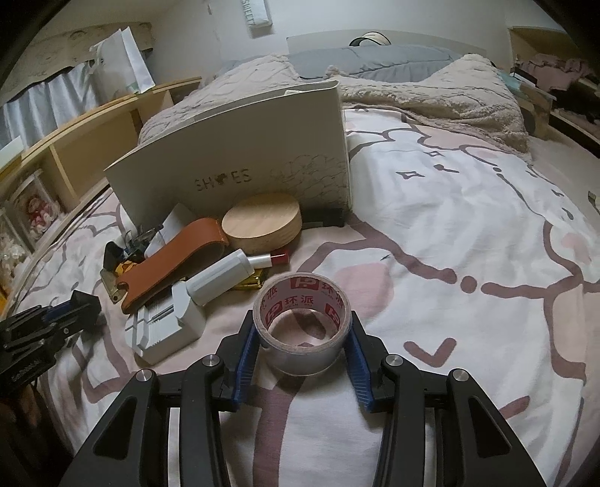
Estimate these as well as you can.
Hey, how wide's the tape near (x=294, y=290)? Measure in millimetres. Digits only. 41
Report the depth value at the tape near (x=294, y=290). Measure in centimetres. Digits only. 11.9
